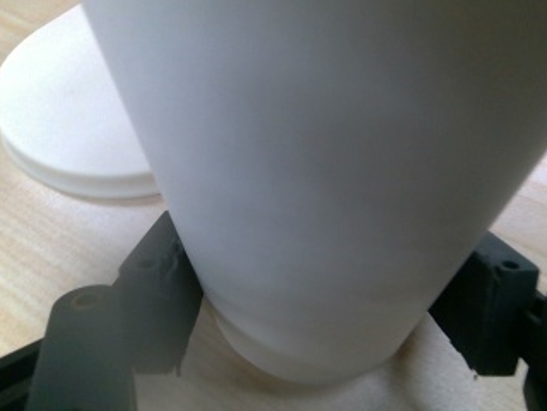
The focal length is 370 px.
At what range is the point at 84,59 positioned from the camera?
0.496 ft

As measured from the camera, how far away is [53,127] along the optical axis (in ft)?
0.425

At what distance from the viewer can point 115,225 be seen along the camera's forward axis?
0.122 metres

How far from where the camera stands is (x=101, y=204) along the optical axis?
0.410 ft

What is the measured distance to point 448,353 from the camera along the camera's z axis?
10.5 centimetres

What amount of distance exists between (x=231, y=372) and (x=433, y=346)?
2.28 inches

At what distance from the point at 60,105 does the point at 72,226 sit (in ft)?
0.157

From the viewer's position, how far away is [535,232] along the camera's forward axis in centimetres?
12.1

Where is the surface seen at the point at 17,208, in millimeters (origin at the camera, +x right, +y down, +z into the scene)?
(-84, 1, 123)

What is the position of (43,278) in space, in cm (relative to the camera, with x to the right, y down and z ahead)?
(-6.9, 2.2, 11.1)

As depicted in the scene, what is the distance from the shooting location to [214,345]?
3.79 inches

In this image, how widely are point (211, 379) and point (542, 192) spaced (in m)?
0.126

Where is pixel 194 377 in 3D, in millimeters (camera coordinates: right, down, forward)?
(-21, 46, 98)

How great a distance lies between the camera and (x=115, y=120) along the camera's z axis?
133 mm

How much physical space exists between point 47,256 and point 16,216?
1.9 centimetres

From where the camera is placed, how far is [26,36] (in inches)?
6.56
